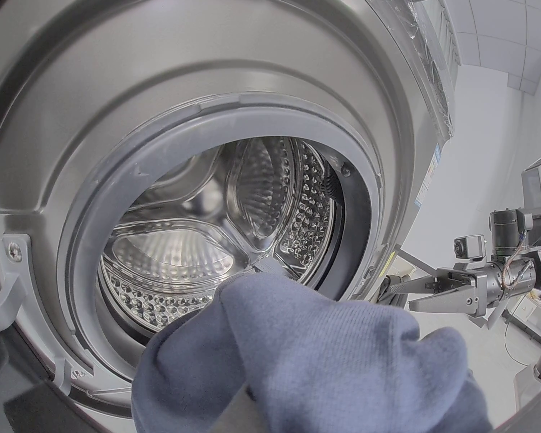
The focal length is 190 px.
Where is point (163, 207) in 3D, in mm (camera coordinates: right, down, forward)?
(-215, -21, 354)

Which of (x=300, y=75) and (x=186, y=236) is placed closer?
(x=300, y=75)

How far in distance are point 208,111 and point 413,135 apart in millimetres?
218

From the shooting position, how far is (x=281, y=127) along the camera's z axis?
0.099 metres

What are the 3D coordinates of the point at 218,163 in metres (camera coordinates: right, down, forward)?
(-0.103, -0.104, 0.361)

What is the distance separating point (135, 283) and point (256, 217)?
0.321 meters

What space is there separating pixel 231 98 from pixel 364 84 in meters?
0.108

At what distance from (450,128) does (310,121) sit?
0.310 metres

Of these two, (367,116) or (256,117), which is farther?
(367,116)

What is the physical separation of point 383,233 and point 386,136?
0.488ft

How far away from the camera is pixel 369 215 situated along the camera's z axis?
195 millimetres

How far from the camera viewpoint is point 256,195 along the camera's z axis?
46.8 cm

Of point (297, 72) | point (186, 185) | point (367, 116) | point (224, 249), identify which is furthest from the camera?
point (224, 249)

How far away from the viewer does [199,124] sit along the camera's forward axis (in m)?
0.079

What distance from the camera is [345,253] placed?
10.07 inches

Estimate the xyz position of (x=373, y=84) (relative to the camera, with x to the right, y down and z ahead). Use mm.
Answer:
(79, -111, 121)

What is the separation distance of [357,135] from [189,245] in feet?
1.333

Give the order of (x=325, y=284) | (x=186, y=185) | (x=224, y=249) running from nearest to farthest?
1. (x=325, y=284)
2. (x=186, y=185)
3. (x=224, y=249)

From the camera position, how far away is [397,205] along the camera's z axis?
0.228 m

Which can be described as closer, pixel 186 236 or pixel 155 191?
pixel 155 191

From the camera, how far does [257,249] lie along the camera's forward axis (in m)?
0.523

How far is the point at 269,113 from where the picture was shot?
9.2cm

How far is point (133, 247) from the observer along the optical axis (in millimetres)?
356
